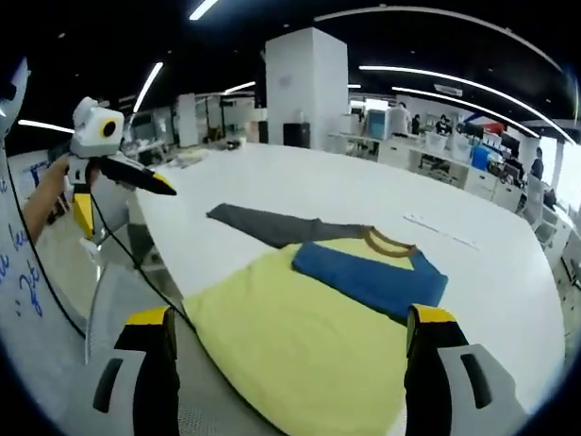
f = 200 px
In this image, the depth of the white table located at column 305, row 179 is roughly 828mm.
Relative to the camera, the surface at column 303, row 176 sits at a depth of 866mm.
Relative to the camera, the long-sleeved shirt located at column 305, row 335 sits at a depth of 252mm.
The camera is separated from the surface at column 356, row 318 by 271mm.
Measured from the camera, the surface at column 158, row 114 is 4398mm away.
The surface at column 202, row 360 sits 208mm from the camera.
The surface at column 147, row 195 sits 775mm from the camera.
